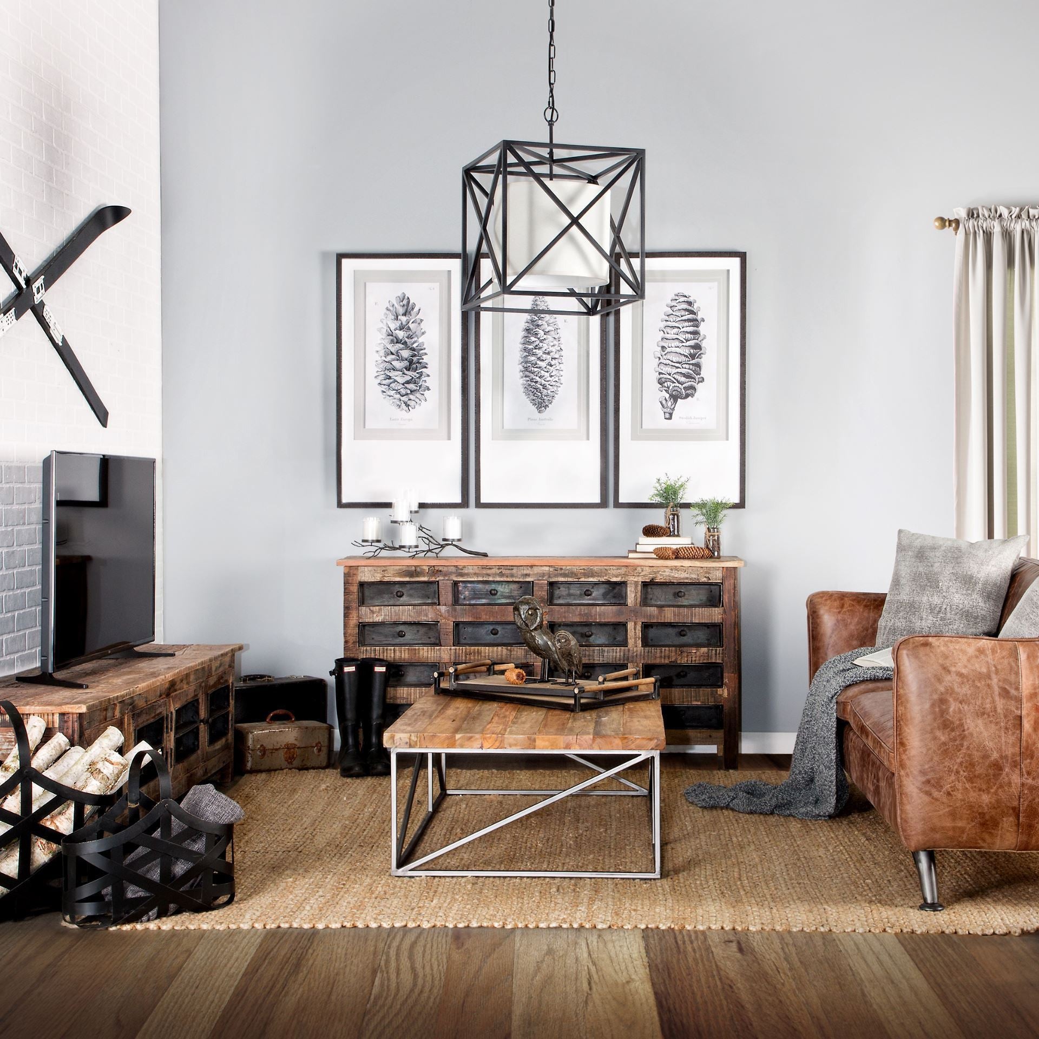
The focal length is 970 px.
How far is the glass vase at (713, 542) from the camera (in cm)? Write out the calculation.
Endpoints: (715, 526), (716, 558)
Actual size ~ 13.1 cm
Apparent size = sqrt((716 - 715)**2 + (558 - 526)**2) = 32 px
Depth = focal length * actual size / apparent size = 970 * 13.1 / 32 = 397.1 cm
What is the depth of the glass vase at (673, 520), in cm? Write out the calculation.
Endpoints: (672, 503), (672, 537)
Actual size ~ 14.3 cm
Apparent size = 537 - 503 = 34 px
Depth = focal length * actual size / apparent size = 970 * 14.3 / 34 = 408.0 cm
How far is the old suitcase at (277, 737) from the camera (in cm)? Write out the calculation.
Endpoints: (234, 742), (332, 736)
Actual size ~ 38.4 cm
Apparent size = sqrt((332 - 234)**2 + (742 - 736)**2) = 98 px
Depth = focal length * actual size / apparent size = 970 * 38.4 / 98 = 380.1 cm
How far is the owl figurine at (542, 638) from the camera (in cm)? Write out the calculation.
Endpoints: (513, 605), (580, 672)
Actual size ~ 31.0 cm
Apparent size = sqrt((580 - 513)**2 + (672 - 605)**2) = 95 px
Depth = focal length * actual size / apparent size = 970 * 31.0 / 95 = 316.5 cm
